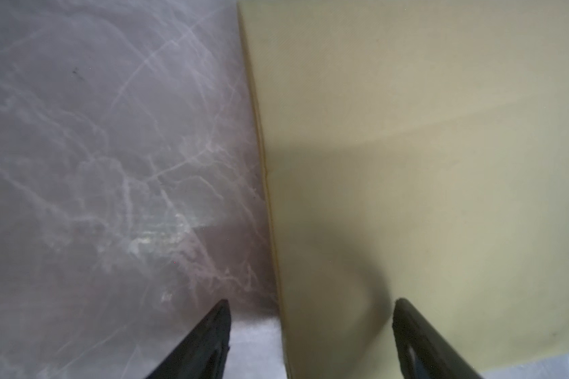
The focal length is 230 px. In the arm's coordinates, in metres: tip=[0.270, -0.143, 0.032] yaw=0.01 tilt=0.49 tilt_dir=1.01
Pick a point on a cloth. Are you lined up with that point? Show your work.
Cloth: pixel (451, 112)
Spot straight below the gripper: (300, 288)
Error right in the picture ≈ 0.063 m
Error up in the picture ≈ 0.079 m
Picture right, in the arm's axes = (cos(yaw), sin(yaw)) = (cos(0.01), sin(0.01)) = (1.000, 0.010)
Picture up, in the arm's axes = (-sin(yaw), cos(yaw)) = (-0.010, 1.000)
Move = error right · picture right + error up · picture up = 0.063 · (1.000, 0.010) + 0.079 · (-0.010, 1.000) = (0.062, 0.080) m
Goal = tip + move = (0.270, -0.143) + (0.062, 0.080) = (0.332, -0.063) m
Distance to move = √(0.062² + 0.080²) = 0.101 m
Lined up (within 0.02 m)? 0.101 ≥ 0.02, so no
